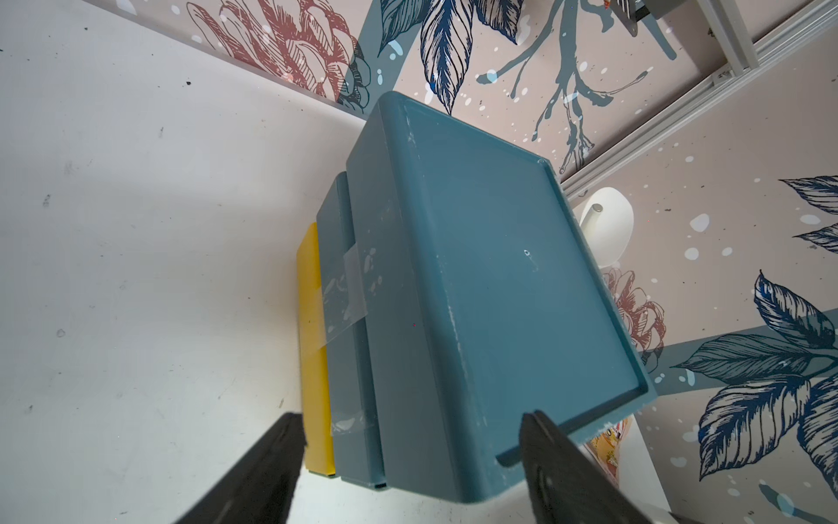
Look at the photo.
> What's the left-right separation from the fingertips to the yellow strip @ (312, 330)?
For the yellow strip @ (312, 330): 9.0 cm to the left.
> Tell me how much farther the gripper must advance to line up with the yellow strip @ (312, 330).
Estimated 14.3 cm.
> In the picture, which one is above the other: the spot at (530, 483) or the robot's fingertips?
In the picture, the robot's fingertips are above the spot at (530, 483).
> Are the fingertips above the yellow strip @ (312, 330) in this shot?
No.
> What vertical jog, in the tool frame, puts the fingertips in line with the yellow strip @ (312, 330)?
The up/down offset of the yellow strip @ (312, 330) from the tool axis, in gripper coordinates, is 8.5 cm down.
